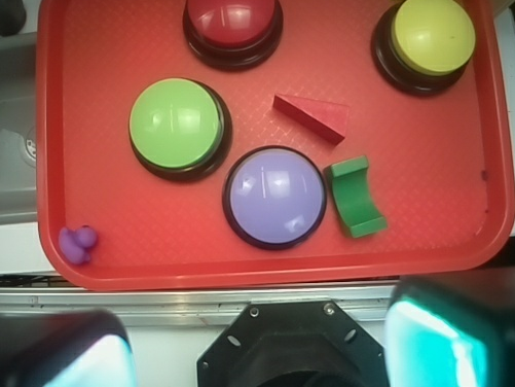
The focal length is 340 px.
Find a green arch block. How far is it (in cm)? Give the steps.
Pixel: (354, 198)
Edge pixels: (344, 160), (367, 234)
Size in the image = sqrt((367 - 344)**2 + (234 - 160)**2) = 77 px
Physical size ~ 6.1 cm
Distance = focal length * physical size / size in the image = 340 * 6.1 / 77 = 26.9 cm
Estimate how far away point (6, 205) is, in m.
0.291
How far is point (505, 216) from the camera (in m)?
0.286
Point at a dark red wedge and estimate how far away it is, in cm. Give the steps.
Pixel: (313, 116)
Edge pixels: (285, 114), (347, 126)
Size in the image = sqrt((347 - 285)**2 + (126 - 114)**2) = 63 px
Physical size ~ 5.5 cm
Distance = focal length * physical size / size in the image = 340 * 5.5 / 63 = 29.7 cm
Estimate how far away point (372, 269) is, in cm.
28.3
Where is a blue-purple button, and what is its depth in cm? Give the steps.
Pixel: (277, 195)
Edge pixels: (223, 198), (325, 198)
Size in the image = 325 - 223 = 102 px
Physical size ~ 8.1 cm
Distance = focal length * physical size / size in the image = 340 * 8.1 / 102 = 27.0 cm
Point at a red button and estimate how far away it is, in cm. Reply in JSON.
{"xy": [233, 11], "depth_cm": 27.0}
